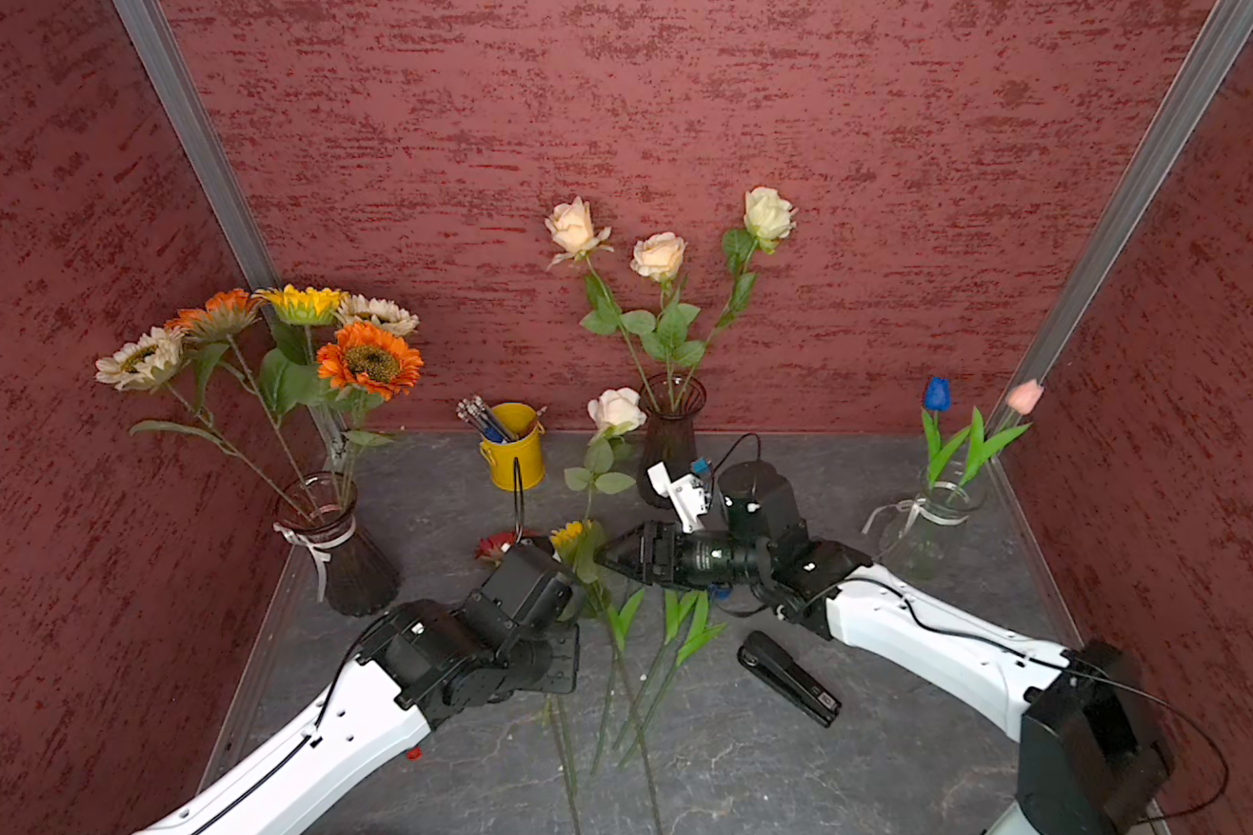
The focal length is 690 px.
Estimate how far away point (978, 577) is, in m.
1.057
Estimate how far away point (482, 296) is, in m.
1.050
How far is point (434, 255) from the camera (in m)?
0.999
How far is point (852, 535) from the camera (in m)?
1.111
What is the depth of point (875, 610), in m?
0.569
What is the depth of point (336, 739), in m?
0.448
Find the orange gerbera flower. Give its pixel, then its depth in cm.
(227, 313), 74.6 cm
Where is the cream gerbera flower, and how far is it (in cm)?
(356, 308), 79.8 cm
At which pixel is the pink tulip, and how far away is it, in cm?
(984, 444), 92.0 cm
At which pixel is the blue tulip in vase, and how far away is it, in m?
(937, 390), 0.883 m
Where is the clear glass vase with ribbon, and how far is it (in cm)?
(926, 517), 95.4 cm
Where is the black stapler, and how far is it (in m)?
(759, 653), 0.919 m
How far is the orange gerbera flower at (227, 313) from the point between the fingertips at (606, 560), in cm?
49.2
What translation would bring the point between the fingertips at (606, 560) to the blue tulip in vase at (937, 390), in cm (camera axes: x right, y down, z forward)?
41.9, -20.8, 10.0
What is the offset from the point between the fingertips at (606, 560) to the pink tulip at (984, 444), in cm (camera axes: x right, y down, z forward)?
49.9, -14.3, 13.7
